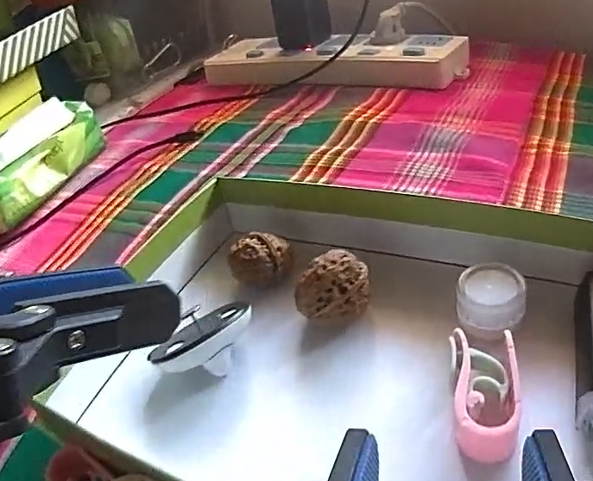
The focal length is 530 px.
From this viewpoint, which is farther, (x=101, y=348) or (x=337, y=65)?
(x=337, y=65)

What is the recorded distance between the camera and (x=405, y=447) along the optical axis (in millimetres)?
164

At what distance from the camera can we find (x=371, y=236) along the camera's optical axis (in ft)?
0.798

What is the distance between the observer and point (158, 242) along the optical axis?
0.244 m

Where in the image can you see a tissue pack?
(27, 165)

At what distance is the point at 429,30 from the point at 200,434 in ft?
1.422

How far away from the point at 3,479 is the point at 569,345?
250 millimetres

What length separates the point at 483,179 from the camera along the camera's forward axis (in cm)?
28.3

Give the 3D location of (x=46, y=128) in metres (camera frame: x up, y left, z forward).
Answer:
(0.100, 0.221, 0.418)

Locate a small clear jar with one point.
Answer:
(490, 291)

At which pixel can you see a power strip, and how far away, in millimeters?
(343, 68), 440 millimeters

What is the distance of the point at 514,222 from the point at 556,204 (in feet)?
0.231

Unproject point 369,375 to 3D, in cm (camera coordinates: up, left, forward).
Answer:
(-5.0, -2.7, 19.2)

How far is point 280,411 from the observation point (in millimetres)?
189

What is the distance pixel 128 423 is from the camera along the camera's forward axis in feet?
0.662

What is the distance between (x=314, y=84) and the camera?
463mm

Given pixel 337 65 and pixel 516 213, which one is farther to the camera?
pixel 337 65

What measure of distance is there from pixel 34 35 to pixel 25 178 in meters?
0.174

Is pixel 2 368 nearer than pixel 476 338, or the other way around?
pixel 2 368

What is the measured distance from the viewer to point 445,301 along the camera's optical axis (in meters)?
0.212

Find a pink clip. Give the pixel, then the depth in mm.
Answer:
(485,396), 158 mm
